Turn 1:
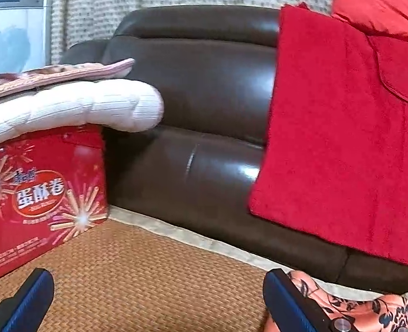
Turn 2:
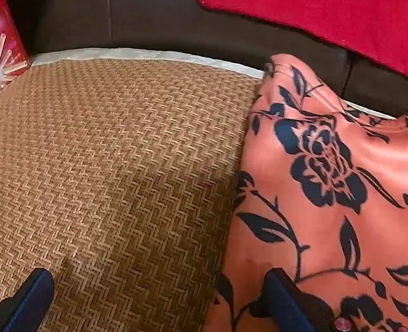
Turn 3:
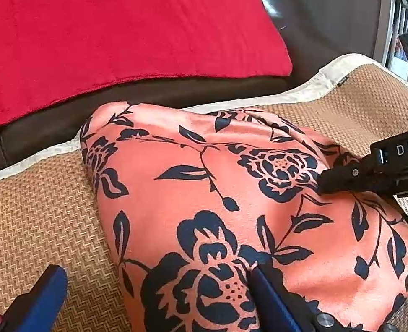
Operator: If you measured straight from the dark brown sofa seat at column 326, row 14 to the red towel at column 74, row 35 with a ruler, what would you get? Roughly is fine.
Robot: 73 cm
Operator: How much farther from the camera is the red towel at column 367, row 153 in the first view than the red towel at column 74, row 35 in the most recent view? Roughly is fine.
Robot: 6 cm
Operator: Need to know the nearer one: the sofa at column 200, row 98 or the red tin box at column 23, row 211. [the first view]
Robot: the red tin box
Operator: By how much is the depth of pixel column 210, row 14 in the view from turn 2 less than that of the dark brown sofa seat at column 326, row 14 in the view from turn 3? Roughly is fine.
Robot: 36 cm
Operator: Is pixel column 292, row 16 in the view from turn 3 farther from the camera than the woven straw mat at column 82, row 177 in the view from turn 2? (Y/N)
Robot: Y
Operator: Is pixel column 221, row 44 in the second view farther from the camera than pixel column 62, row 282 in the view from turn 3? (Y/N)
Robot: Y
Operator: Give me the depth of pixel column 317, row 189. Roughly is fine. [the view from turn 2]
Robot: 14 cm
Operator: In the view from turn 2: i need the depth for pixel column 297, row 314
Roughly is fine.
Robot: 8 cm
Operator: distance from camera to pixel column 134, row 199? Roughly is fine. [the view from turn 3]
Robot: 14 cm
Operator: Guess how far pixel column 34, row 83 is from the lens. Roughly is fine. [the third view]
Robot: 34 cm
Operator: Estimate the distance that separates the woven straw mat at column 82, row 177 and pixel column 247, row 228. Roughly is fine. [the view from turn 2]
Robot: 12 cm
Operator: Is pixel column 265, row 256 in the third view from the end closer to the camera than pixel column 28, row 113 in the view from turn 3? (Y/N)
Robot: N
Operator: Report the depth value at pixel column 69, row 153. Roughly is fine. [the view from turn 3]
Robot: 31 cm
